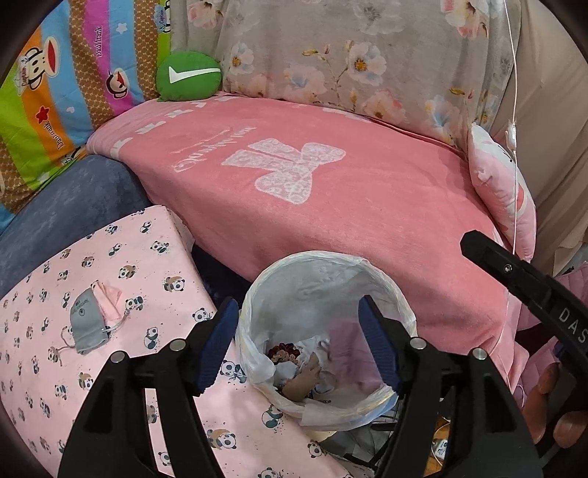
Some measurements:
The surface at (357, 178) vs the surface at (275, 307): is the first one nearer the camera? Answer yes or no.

no

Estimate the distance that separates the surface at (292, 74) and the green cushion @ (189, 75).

Just about 51.7 centimetres.

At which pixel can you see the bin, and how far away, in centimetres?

(316, 331), 43.4 centimetres

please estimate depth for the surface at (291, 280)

The camera is 37.4 centimetres from the surface at (291, 280).

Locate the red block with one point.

There isn't a red block in this view.

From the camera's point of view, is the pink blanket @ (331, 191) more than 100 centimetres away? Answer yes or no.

no

